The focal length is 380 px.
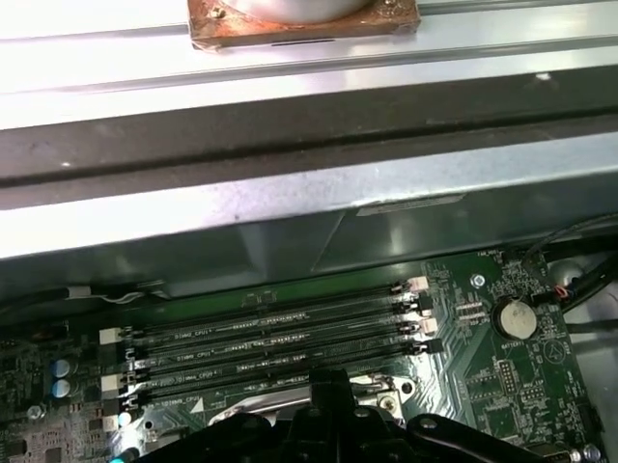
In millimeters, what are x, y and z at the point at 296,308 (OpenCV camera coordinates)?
(-5, 37, 197)

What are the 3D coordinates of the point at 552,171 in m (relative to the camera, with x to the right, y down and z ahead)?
(0.039, -0.010, 0.060)

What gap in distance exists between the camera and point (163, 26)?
0.835 ft

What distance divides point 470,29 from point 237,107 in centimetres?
28.4

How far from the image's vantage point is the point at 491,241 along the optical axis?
0.654 feet

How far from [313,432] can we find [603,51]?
1.095 ft

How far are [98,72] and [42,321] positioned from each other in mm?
159

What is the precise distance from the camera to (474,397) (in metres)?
0.194

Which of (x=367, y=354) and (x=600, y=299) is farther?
(x=600, y=299)

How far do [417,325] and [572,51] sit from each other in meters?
0.239

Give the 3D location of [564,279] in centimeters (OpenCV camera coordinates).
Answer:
(15.4, 2.6, 22.8)

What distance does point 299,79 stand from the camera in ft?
0.831

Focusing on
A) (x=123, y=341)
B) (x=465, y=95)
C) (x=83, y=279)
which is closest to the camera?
(x=465, y=95)

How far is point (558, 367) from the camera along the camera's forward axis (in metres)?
0.202

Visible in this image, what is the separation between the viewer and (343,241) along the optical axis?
0.442 ft

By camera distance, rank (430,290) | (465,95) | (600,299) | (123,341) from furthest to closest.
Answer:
(600,299), (430,290), (123,341), (465,95)

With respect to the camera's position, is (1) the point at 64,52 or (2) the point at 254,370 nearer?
(2) the point at 254,370

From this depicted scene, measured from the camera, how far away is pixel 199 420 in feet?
0.596

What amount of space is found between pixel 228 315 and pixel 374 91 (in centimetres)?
15.7

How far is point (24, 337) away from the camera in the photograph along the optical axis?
18.4cm

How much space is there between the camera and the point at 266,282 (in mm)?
189

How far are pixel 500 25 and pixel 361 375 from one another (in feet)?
0.869

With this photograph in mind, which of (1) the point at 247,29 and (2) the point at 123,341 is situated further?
(1) the point at 247,29
